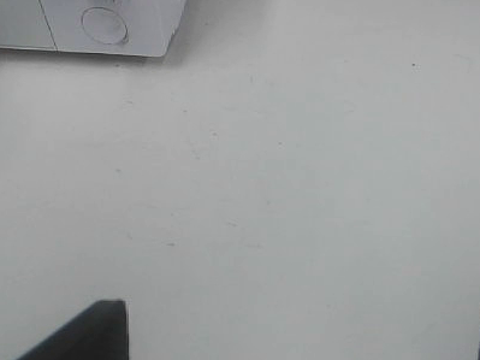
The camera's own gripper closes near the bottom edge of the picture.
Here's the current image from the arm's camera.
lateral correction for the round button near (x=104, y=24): Left
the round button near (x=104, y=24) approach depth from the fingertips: 40.7 cm
